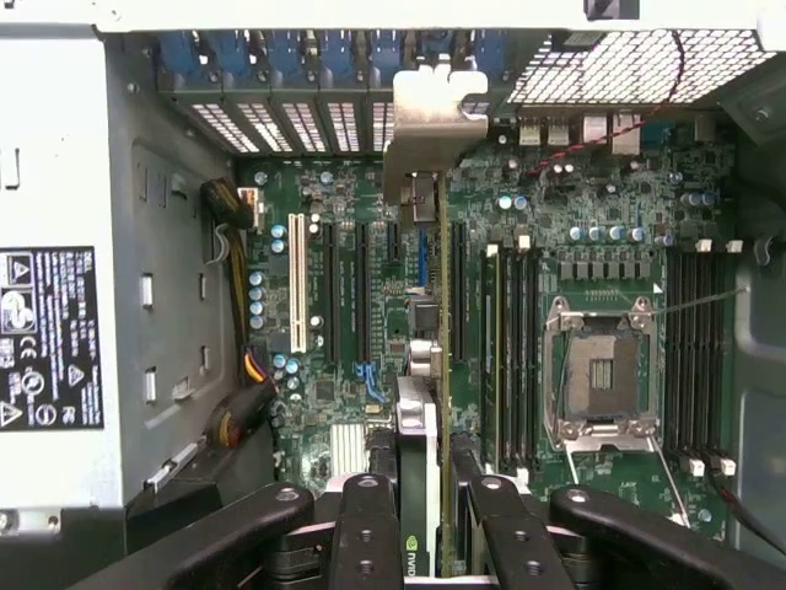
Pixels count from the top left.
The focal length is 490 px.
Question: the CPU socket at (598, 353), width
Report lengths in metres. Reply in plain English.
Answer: The CPU socket at (598, 353) measures 0.077 metres across.

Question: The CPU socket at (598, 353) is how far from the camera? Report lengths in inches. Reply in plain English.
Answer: From the lens, the CPU socket at (598, 353) is about 12.5 inches away.

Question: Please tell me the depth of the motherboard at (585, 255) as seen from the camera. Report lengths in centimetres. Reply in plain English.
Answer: Looking through the camera, the motherboard at (585, 255) is about 31.8 centimetres away.

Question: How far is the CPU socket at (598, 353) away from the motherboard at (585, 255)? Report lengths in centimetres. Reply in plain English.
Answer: The direct distance between the CPU socket at (598, 353) and the motherboard at (585, 255) works out to 6.6 centimetres.

